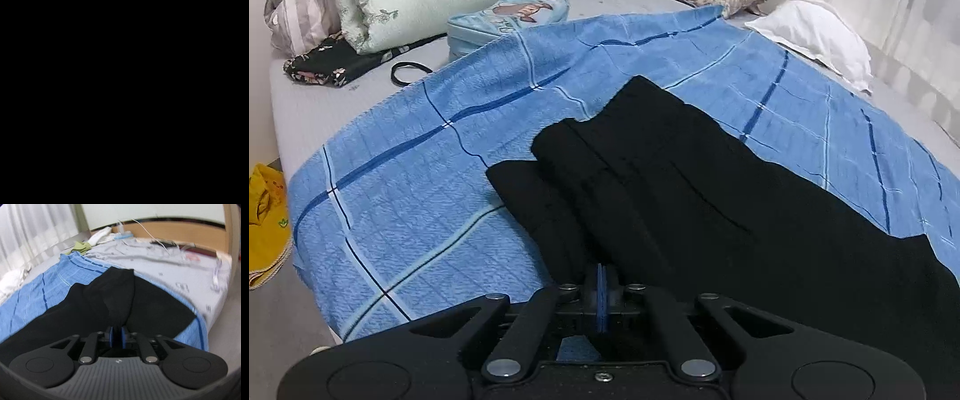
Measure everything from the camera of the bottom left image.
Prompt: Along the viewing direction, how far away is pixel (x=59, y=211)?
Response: ~40.8 inches

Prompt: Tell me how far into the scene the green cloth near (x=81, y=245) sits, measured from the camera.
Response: ~28.4 inches

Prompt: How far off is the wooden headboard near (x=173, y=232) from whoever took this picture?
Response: ~17.8 inches

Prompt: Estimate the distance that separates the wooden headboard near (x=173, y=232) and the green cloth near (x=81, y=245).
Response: ~24.1 inches

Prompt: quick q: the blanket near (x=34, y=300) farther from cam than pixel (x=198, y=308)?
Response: yes

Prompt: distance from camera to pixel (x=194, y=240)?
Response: ~15.1 inches

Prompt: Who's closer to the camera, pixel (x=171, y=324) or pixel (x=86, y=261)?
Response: pixel (x=171, y=324)

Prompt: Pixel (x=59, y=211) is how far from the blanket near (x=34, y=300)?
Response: ~59.0 inches

